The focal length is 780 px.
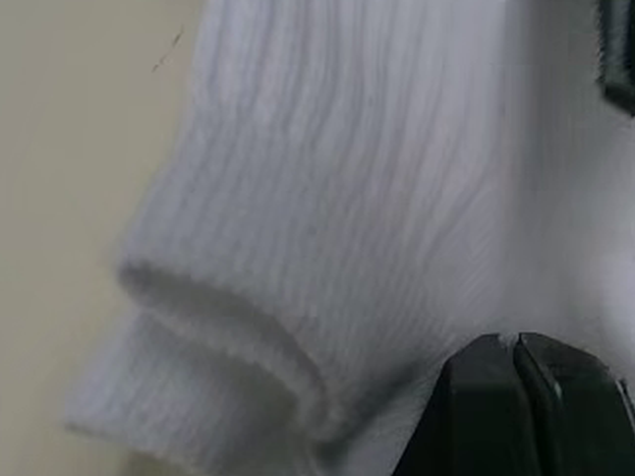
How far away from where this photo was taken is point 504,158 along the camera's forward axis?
0.094 meters

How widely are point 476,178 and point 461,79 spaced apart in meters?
0.012

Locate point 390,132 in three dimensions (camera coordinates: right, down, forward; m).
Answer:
(0.008, -0.011, 0.084)

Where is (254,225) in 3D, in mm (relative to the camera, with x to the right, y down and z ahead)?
(-5, -1, 68)

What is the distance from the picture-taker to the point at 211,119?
0.233 feet

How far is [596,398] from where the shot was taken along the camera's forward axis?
0.237 ft

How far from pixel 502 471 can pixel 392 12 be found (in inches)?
1.93

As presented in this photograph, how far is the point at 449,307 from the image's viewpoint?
89mm

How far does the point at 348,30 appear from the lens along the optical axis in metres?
0.080

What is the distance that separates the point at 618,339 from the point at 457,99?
0.115 ft

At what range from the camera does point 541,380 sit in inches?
2.98

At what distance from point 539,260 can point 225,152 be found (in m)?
0.046

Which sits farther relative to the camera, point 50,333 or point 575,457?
point 50,333

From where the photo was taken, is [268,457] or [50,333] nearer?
[268,457]

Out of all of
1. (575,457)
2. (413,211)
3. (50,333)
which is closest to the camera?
(575,457)

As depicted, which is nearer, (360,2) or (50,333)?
(360,2)

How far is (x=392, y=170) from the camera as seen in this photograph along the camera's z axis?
84mm

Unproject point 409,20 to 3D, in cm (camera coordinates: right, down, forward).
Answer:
(1.0, -2.4, 8.5)

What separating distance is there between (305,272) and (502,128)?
0.036 metres

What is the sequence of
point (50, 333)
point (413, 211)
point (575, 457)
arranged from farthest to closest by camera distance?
point (50, 333), point (413, 211), point (575, 457)

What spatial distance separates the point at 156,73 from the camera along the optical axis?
0.141 m

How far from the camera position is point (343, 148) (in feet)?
0.260
